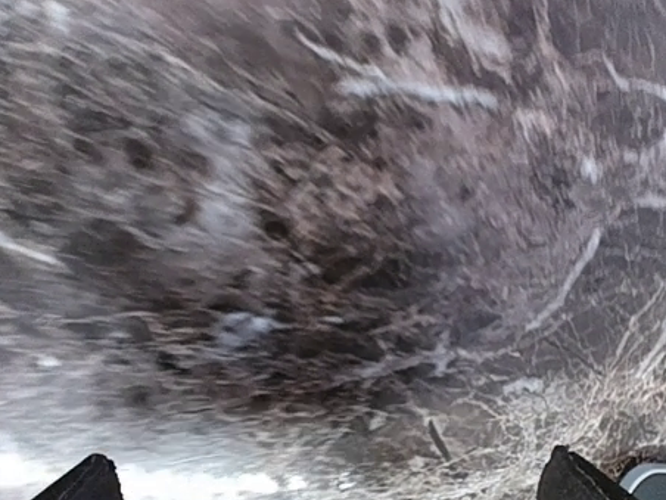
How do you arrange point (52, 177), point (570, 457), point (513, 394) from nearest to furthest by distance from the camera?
point (570, 457) → point (52, 177) → point (513, 394)

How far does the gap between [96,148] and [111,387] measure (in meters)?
0.064

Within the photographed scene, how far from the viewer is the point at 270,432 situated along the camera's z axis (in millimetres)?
134

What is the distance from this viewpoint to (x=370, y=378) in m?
0.138

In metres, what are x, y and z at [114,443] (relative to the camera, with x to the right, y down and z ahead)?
(-0.061, 0.055, 0.126)

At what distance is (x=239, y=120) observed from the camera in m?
0.127

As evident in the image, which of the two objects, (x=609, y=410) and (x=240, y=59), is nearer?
(x=240, y=59)

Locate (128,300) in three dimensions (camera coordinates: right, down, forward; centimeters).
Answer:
(-5.3, 1.3, 12.5)

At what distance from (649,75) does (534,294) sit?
9.3 cm

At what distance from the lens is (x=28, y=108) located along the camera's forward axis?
116 millimetres

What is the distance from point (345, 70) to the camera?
13.1 centimetres

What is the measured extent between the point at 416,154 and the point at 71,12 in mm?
105

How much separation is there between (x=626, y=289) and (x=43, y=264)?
18.2cm

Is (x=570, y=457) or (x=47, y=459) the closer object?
(x=570, y=457)

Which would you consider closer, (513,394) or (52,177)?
(52,177)

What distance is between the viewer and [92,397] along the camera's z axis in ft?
0.408

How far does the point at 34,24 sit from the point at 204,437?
0.125 metres

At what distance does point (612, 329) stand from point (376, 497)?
0.096 m

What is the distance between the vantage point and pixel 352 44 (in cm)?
13.1

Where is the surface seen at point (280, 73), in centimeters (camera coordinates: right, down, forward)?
(-1.4, -4.7, 12.8)

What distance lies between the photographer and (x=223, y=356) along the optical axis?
13.0 centimetres

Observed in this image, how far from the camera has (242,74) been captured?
0.127 m

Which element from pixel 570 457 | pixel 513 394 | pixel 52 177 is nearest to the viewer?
pixel 570 457
